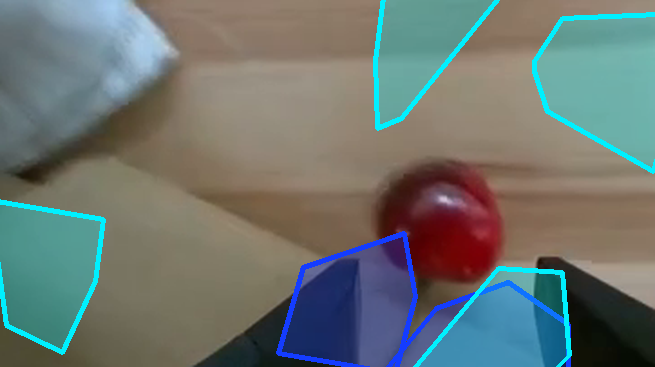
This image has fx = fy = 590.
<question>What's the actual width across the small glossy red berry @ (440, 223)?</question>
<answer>That'd be about 24 mm.</answer>
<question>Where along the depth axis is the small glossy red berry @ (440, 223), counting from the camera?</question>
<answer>Somewhere near 108 mm.</answer>
